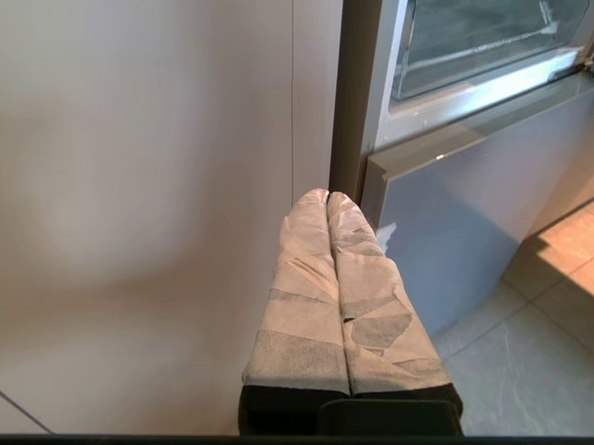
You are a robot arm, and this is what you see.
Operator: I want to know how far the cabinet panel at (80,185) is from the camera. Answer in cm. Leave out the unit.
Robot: 40.2
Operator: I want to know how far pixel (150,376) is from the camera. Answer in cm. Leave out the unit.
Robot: 67.9
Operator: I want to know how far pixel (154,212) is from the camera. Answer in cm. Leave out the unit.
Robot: 47.6
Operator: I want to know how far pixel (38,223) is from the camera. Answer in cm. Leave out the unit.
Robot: 40.0
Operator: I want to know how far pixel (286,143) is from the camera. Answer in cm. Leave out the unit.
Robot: 52.7
